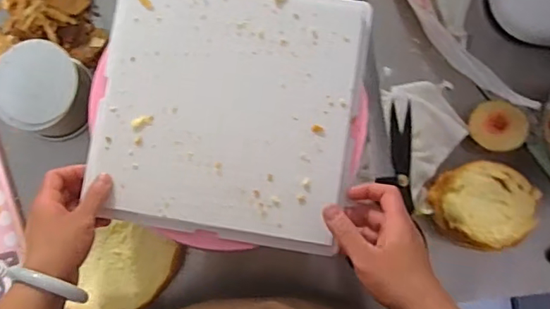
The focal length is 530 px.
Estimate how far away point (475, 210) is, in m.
0.586
